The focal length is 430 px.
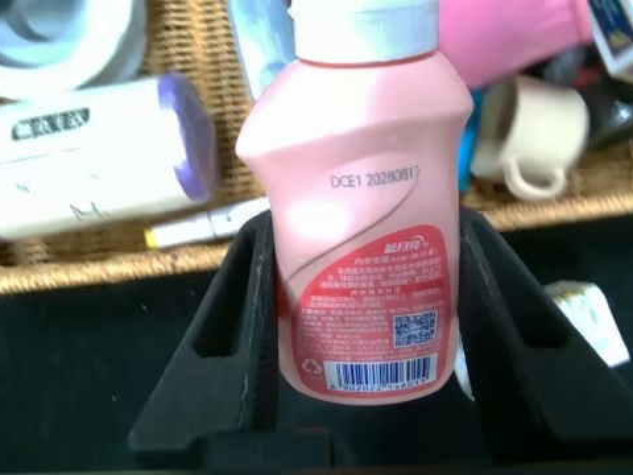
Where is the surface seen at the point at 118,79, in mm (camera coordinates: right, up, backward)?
(-107, 85, -231)

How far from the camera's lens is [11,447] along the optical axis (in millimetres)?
247

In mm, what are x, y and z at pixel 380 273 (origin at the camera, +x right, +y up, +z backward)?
(14, -8, -91)

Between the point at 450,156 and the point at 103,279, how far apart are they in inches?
6.23

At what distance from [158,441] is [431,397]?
0.217 metres

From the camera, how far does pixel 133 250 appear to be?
9.68 inches

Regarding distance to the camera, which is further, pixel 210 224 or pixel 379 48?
pixel 210 224

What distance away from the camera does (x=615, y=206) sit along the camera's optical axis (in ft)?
0.621

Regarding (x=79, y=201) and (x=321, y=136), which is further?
(x=79, y=201)

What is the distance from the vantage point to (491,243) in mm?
101

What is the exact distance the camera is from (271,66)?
0.209 m

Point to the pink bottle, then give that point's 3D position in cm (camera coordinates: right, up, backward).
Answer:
(360, 226), at (0.9, 0.2, -8.9)

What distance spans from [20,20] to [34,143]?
0.312ft

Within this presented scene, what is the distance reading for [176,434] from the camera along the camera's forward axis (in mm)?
65

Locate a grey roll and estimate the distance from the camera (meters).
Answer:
(62,151), 0.184 meters

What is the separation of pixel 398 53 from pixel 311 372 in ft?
0.241

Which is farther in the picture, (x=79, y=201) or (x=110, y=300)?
(x=110, y=300)

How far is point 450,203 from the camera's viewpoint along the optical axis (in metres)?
0.095

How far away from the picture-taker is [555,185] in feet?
0.649
